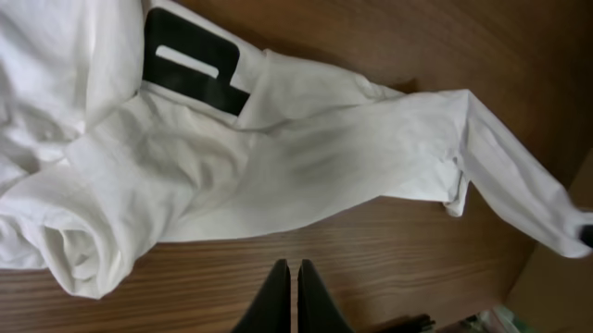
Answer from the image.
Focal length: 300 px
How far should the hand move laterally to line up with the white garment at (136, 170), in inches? My estimate is 3.7in left.
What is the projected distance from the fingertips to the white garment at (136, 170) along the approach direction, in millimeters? 86mm.
